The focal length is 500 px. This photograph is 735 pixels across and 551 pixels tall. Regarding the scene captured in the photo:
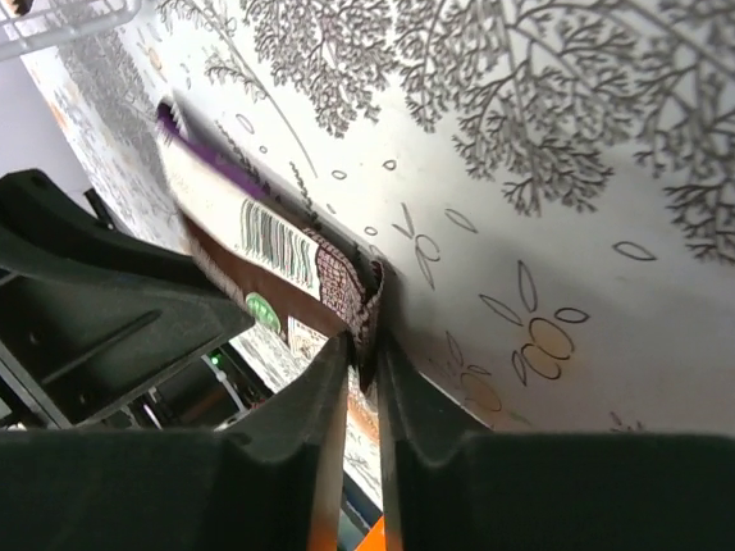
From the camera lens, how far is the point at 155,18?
0.512 ft

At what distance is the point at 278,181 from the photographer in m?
0.151

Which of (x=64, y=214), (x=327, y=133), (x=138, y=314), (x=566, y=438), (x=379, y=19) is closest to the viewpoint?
(x=566, y=438)

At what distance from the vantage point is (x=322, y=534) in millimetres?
74

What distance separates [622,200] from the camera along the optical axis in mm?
67

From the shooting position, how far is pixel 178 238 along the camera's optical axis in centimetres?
32.7

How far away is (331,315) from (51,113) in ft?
1.588

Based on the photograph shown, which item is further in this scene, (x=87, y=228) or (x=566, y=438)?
(x=87, y=228)

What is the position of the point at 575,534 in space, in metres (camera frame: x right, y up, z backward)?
(0.012, -0.015, -0.029)

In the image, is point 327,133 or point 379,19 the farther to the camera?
point 327,133

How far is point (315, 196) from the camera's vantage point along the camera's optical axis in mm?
138

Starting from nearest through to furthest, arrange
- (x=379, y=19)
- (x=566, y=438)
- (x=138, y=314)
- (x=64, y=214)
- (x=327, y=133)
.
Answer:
(x=566, y=438) → (x=379, y=19) → (x=327, y=133) → (x=138, y=314) → (x=64, y=214)

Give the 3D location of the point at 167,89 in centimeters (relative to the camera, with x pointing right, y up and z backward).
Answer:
(-7.3, 6.8, -18.4)

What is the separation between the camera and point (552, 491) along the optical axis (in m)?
0.031

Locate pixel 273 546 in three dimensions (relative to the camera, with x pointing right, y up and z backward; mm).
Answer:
(-10, -30, -55)

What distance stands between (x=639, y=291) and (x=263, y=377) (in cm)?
31.4

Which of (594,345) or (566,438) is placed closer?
(566,438)

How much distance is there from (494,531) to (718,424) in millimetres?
63

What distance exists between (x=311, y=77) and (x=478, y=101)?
45 millimetres

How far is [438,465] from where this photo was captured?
0.136 ft

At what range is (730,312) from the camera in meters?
0.063

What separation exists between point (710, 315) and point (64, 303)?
7.97 inches

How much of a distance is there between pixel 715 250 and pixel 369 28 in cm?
6.3
